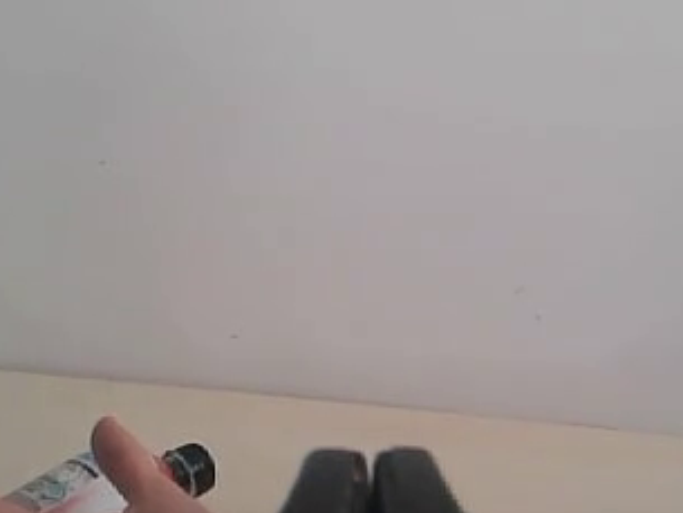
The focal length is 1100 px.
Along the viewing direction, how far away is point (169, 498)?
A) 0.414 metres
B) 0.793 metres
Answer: A) 0.414 metres
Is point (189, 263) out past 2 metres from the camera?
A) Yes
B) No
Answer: B) No
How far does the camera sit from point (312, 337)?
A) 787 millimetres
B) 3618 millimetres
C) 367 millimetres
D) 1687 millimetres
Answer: A) 787 millimetres
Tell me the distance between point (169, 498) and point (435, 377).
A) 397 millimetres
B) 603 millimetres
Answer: A) 397 millimetres
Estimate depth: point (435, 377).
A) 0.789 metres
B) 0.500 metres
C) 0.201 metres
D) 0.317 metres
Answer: A) 0.789 metres
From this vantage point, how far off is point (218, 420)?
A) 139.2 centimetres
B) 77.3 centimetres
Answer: B) 77.3 centimetres
